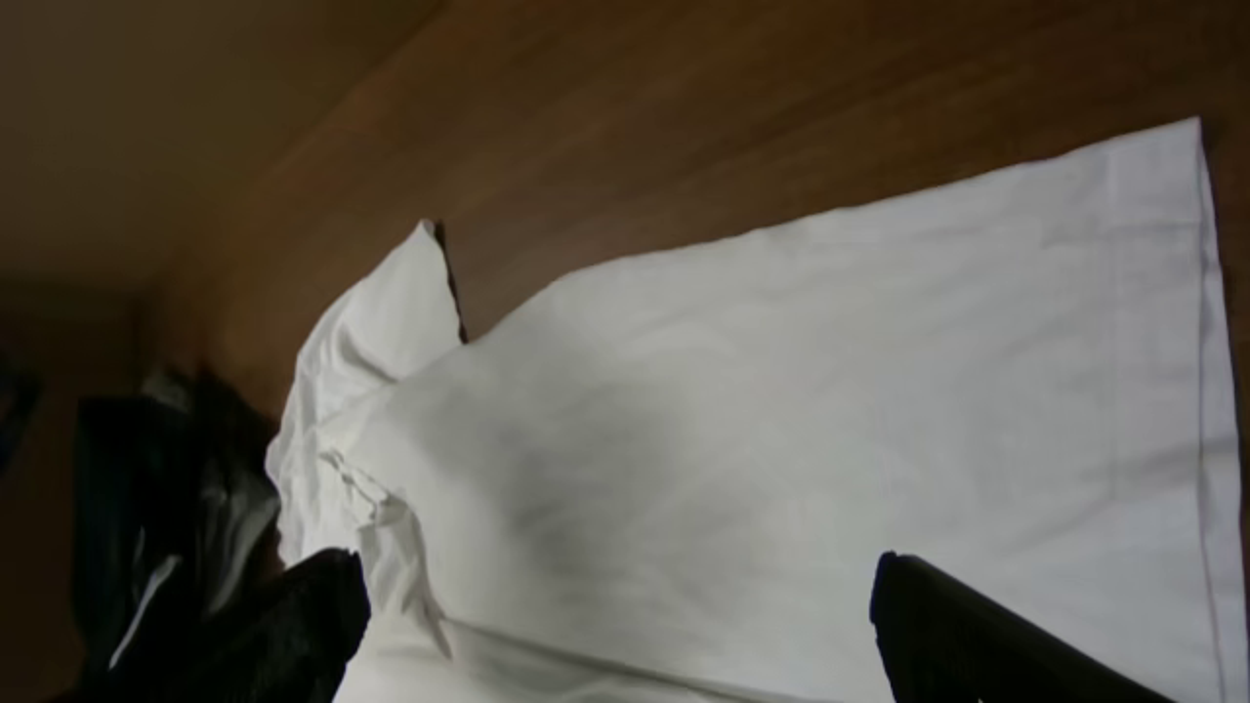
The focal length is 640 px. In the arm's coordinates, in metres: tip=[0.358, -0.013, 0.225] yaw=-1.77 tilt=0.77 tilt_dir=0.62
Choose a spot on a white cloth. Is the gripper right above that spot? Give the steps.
White cloth: at (909, 373)
Where the gripper would land: (920, 456)
Error right in the picture ~ -0.004 m
Error up in the picture ~ 0.038 m
Picture right, in the arm's axes = (cos(yaw), sin(yaw)) = (cos(-1.77), sin(-1.77)) = (-0.198, -0.980)
Picture up, in the arm's axes = (-sin(yaw), cos(yaw)) = (0.980, -0.198)
Move = error right * picture right + error up * picture up = -0.004 * (-0.198, -0.980) + 0.038 * (0.980, -0.198) = (0.038, -0.004) m
Goal = tip + move = (0.358, -0.013) + (0.038, -0.004) = (0.396, -0.017) m
Distance to move = sqrt(0.038**2 + (-0.004)**2) = 0.038 m
Lined up (within 0.02 m)? 0.038 >= 0.02, so no
